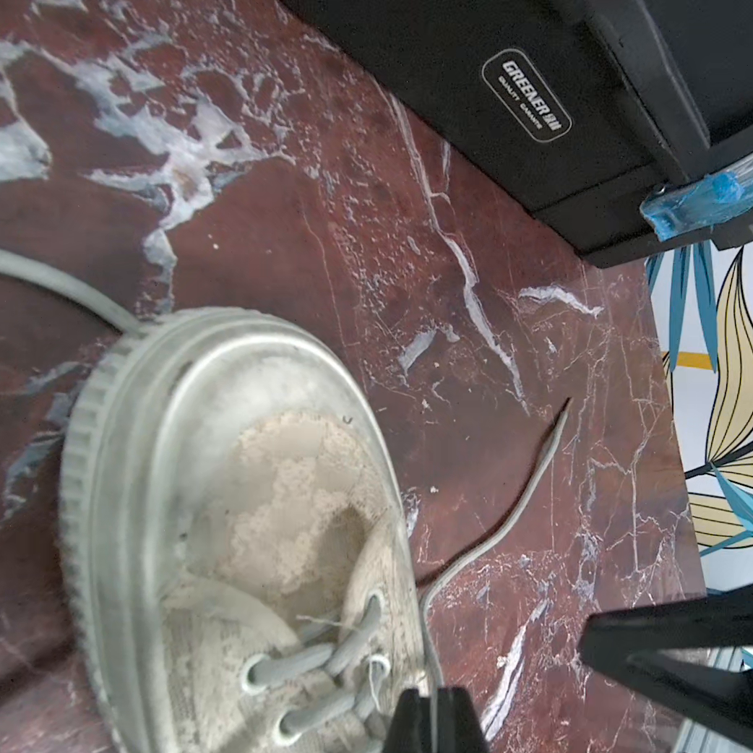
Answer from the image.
Operator: depth from camera for the black toolbox at <599, 100>
Round it.
Robot: 9 inches
Operator: left or right to line up w/ the shoe at <238, 564>?
Robot: Left
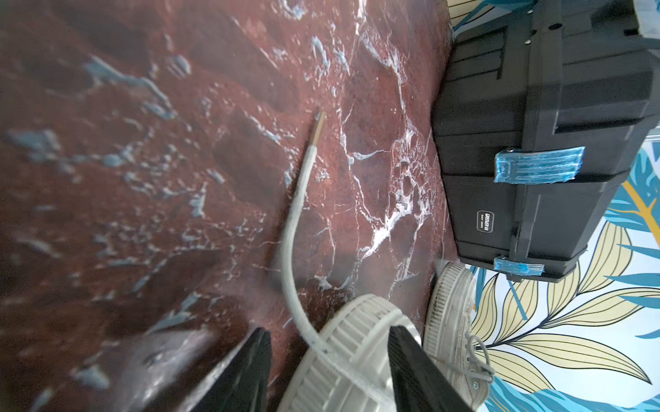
Operator: depth from camera for the marble at <161, 100>
Round it.
Robot: 3 inches
Operator: left or right to line up w/ the marble at <161, 100>?
Robot: Left
